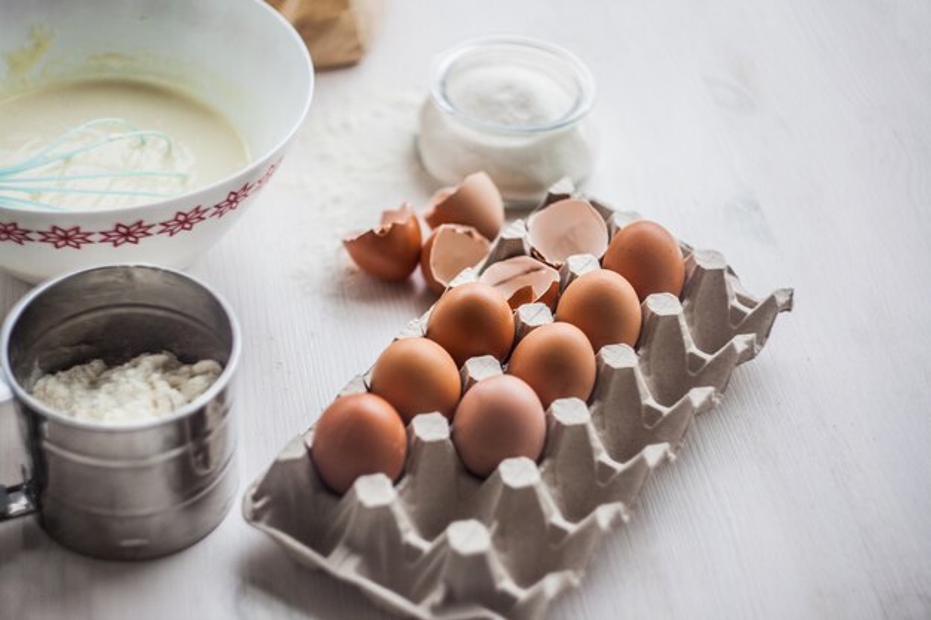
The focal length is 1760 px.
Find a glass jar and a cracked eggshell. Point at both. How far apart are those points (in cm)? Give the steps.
Glass jar: at (509, 116), depth ≈ 101.8 cm
Cracked eggshell: at (388, 246), depth ≈ 94.2 cm
Offset in the image plane ≈ 10.2 cm
Depth offset = 101.8 - 94.2 = 7.6 cm
Straight-line distance = √(offset in the image plane² + depth offset²) = √(10.2² + 7.6²) = 12.7 cm
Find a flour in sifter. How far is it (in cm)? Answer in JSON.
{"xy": [127, 388], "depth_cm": 80.6}
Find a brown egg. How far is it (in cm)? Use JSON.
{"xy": [498, 424], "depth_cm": 81.0}
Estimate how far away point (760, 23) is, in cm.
119.6
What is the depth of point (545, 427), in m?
0.82
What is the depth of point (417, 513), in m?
0.81
